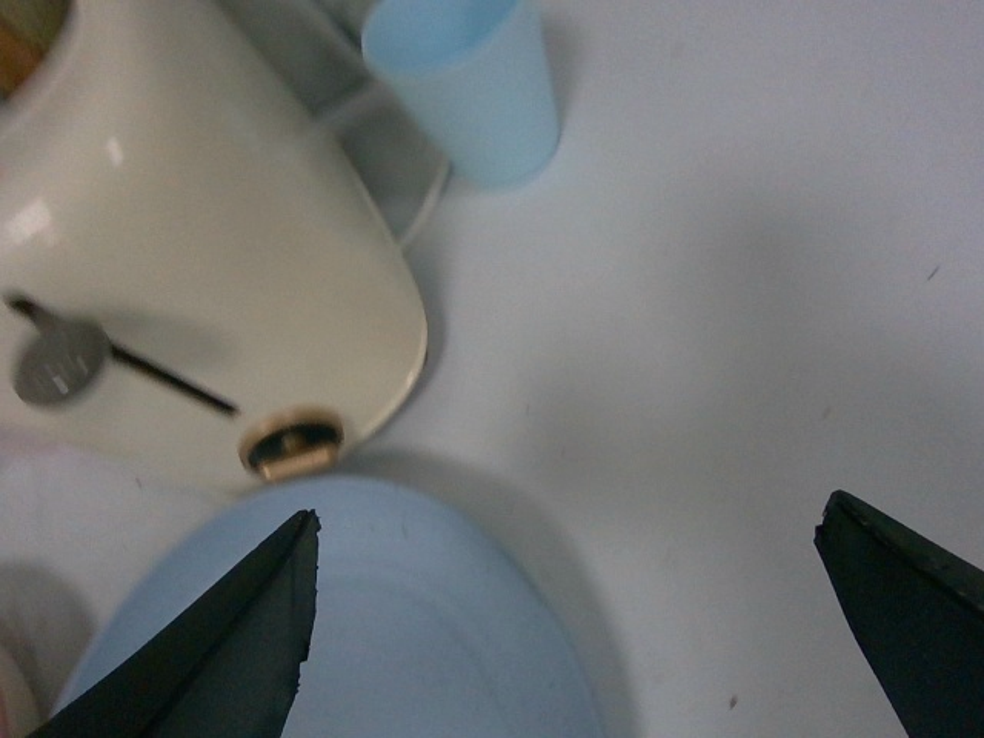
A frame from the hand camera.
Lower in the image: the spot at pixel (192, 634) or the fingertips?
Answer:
the spot at pixel (192, 634)
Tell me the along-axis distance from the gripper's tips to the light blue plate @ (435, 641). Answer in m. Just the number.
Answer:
0.069
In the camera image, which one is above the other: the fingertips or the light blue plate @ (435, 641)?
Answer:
the fingertips
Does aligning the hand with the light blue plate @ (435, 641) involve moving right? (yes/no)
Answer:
no
